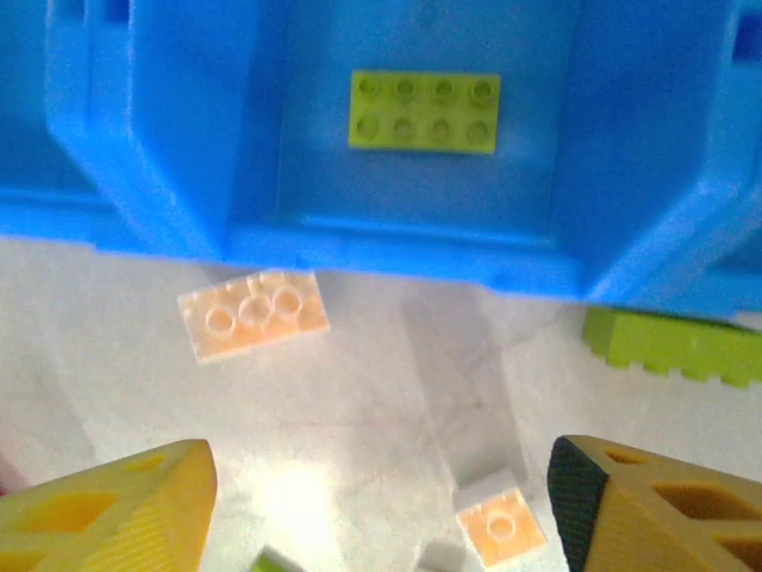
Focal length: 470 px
- Explaining to a person looking back at the camera: is the tan lego at (251,315) on their left or right relative to the lime lego at (424,113)? Return JSON.
- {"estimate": "right"}
- If this photo were placed immediately to the right of another photo, would the tan lego at (251,315) be closer to the join than to this photo's outer edge? Return JSON.
- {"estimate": "yes"}
- If a waterline drawn on the image rose steadily from its bottom edge, which of the tan lego at (251,315) or the lime lego at (424,113) would it reach first? Return JSON.
- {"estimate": "the tan lego"}
